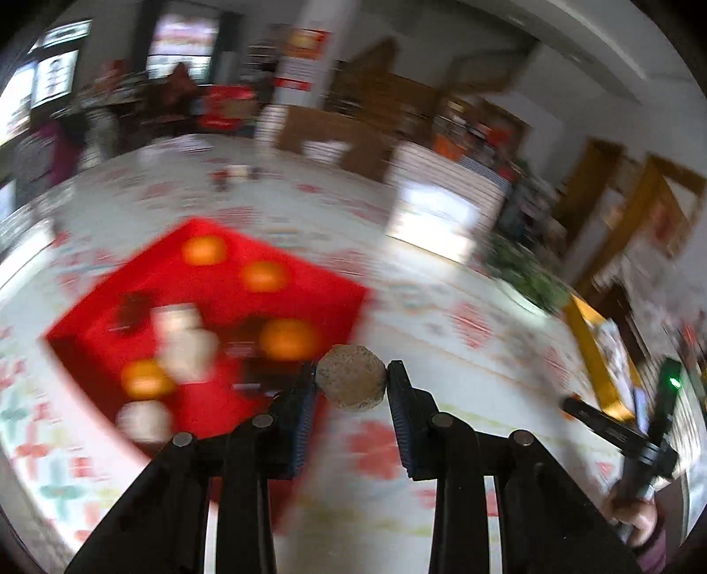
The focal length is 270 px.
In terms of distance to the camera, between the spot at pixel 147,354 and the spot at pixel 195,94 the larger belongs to the spot at pixel 195,94.
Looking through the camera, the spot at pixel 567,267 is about 2.44 m away.
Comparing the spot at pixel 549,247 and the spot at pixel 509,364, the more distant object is the spot at pixel 549,247.
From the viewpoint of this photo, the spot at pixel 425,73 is 3.24 m away.
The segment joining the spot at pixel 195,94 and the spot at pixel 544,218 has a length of 5.05 m.
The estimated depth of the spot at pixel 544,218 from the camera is 3.15 m.
